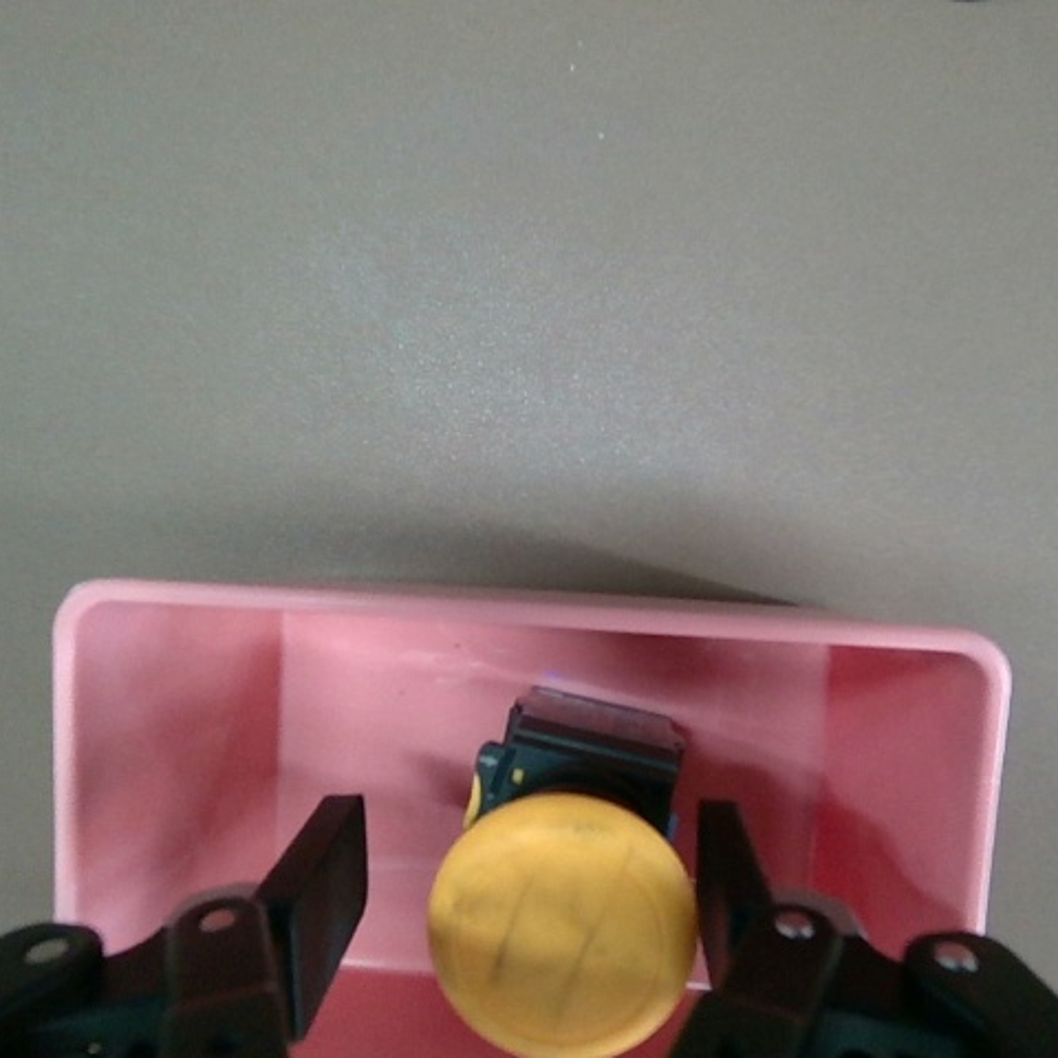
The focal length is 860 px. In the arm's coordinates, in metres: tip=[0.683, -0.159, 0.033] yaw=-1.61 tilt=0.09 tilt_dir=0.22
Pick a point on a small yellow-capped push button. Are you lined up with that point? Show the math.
Small yellow-capped push button: at (558, 922)
Going straight down, the gripper lands at: (535, 842)
Gap right in the picture ~ 0.007 m
Gap up in the picture ~ 0.008 m (measured in the arm's xy plane; from this camera angle, the point appears below the landing spot)
Picture right, in the arm's axes = (cos(yaw), sin(yaw)) = (cos(-1.61), sin(-1.61)) = (-0.039, -0.999)
Picture up, in the arm's axes = (-sin(yaw), cos(yaw)) = (0.999, -0.039)
Move = gap right * picture right + gap up * picture up = 0.007 * (-0.039, -0.999) + 0.008 * (0.999, -0.039) = (0.008, -0.007) m
Goal = tip + move = (0.683, -0.159) + (0.008, -0.007) = (0.691, -0.166) m
Distance to move = sqrt(0.008**2 + (-0.007)**2) = 0.011 m
Lined up (within 0.02 m)? 0.011 < 0.02, so yes
